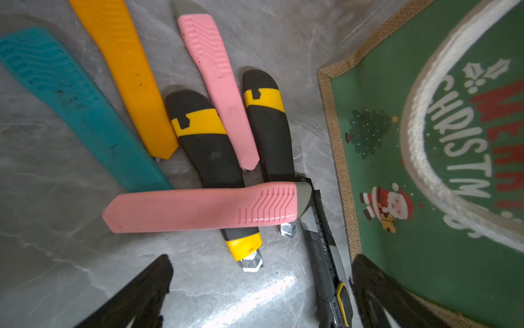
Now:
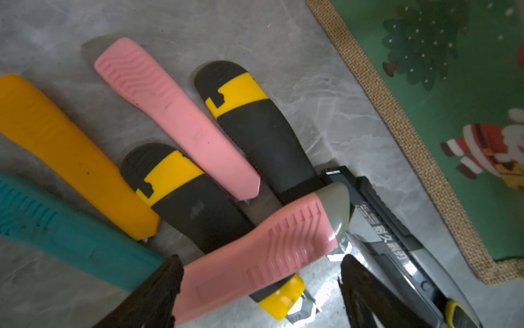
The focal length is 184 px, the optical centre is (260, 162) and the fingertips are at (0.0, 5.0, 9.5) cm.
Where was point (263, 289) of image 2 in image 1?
[240, 229]
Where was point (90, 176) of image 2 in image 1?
[140, 88]
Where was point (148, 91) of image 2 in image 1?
[212, 59]
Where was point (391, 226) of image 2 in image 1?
[324, 227]
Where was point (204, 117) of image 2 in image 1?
[241, 100]
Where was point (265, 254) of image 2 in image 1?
[254, 204]
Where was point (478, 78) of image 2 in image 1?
[385, 162]
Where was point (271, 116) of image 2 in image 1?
[283, 124]
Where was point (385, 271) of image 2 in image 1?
[312, 253]
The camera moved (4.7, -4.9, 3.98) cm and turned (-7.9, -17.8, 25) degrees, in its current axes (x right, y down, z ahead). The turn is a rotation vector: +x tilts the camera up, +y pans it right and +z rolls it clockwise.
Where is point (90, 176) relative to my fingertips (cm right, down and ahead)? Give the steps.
Same point in image 1: (140, 88)
Lens distortion: small
Without the rotation = (140, 88) rotated by (7.9, 17.8, -25) degrees = (183, 113)
Shift in x = 183 - 90 = 93 px
Pixels from centre = 183 - 260 = -77 px
Depth = (focal length * move right - pixels from centre * move ahead) / shift = (184 * 4.7 - (-77) * 3.98) / 93 = (864.8 - (-306.46)) / 93 = 1171.26 / 93 = 12.6 cm
Right of the camera = (x - centre x) * depth / focal length = (90 - 260) * 12.6 / 184 = -11.6 cm
Down from the camera = (y - centre y) * depth / focal length = (176 - 162) * 12.6 / 184 = 1.0 cm
From the fingertips = (right, down, depth) - fingertips = (-11.6, 1.0, 12.6) - (0.0, 5.0, 9.5) = (-11.6, -4.0, 3.1) cm
Between the fingers? no
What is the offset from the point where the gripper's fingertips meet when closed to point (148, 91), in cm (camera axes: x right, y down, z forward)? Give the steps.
Same point in image 1: (212, 59)
Lens distortion: small
Without the rotation = (212, 59) rotated by (7.9, 17.8, -25) degrees = (222, 51)
Shift in x = 222 - 148 = 74 px
Pixels from centre = 222 - 260 = -38 px
Depth = (focal length * move right - pixels from centre * move ahead) / shift = (184 * 4.7 - (-38) * 3.98) / 74 = (864.8 - (-151.24)) / 74 = 1016.04 / 74 = 13.7 cm
Right of the camera ~ -8.4 cm
Down from the camera ~ -5.0 cm
From the fingertips = (right, down, depth) - fingertips = (-8.4, -5.0, 13.7) - (0.0, 5.0, 9.5) = (-8.4, -10.0, 4.2) cm
Between the fingers? no
